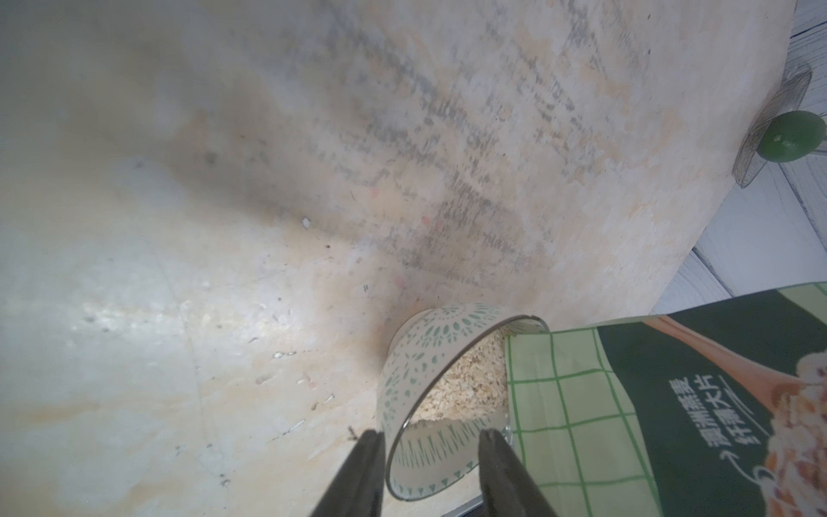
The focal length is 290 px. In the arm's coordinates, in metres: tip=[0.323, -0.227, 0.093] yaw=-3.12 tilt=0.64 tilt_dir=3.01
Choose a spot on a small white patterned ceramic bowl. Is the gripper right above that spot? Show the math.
Small white patterned ceramic bowl: at (402, 371)
Spot straight below the gripper: (332, 307)
Offset right in the picture ≈ 0.015 m
Offset up in the picture ≈ -0.015 m
Picture right, in the arm's axes = (cos(yaw), sin(yaw)) = (cos(-3.12), sin(-3.12)) = (-1.000, -0.022)
Picture up, in the arm's axes = (-sin(yaw), cos(yaw)) = (0.022, -1.000)
Move = offset right * picture right + offset up * picture up = 0.015 * (-1.000, -0.022) + (-0.015) * (0.022, -1.000) = (-0.015, 0.015) m
New position = tip + move = (0.323, -0.227) + (-0.015, 0.015) = (0.308, -0.212) m
Distance to move = sqrt((-0.015)^2 + 0.015^2) = 0.021 m
Lined up (within 0.02 m)? 0.021 >= 0.02, so no
